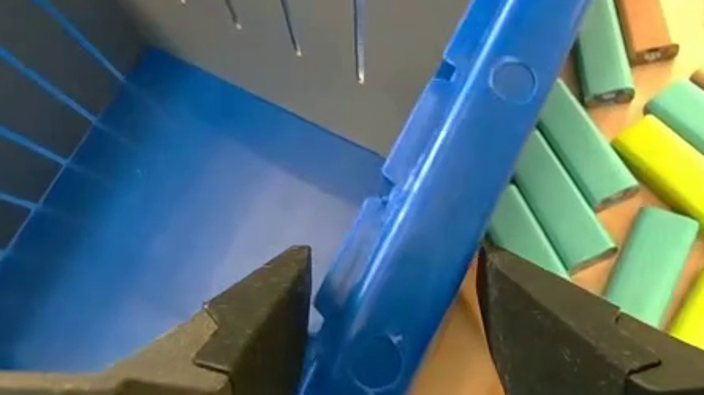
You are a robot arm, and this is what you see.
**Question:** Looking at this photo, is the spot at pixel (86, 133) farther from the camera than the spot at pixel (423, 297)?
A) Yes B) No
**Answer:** A) Yes

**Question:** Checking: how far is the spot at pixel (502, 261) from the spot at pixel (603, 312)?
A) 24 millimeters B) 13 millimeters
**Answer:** A) 24 millimeters

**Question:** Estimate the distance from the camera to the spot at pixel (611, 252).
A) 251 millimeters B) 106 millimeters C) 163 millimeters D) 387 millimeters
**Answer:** A) 251 millimeters

